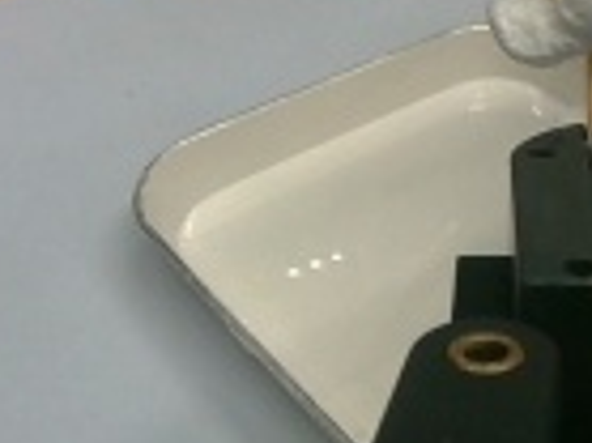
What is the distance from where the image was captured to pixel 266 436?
0.219 meters

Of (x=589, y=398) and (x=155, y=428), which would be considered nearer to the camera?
(x=589, y=398)

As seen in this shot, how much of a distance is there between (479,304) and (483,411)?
0.024 meters

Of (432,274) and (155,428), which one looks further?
(432,274)

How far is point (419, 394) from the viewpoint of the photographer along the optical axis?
2.71 inches

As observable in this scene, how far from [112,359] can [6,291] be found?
0.041 m

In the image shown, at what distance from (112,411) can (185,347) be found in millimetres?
23

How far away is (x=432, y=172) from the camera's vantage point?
283 millimetres

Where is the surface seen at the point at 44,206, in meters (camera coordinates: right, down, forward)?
(-0.070, -0.005, 0.290)

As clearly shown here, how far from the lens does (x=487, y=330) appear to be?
2.96 inches

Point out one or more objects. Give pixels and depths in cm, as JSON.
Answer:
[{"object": "white tray", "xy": [249, 223], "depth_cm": 27.2}]

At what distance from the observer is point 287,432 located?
0.219 m

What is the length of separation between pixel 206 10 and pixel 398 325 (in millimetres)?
184

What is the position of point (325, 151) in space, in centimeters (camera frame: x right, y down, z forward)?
(1.0, -2.2, 29.4)

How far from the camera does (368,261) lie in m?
0.256

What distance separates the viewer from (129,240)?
0.275 m

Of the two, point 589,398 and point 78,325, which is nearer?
point 589,398

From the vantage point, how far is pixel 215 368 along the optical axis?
23.6cm
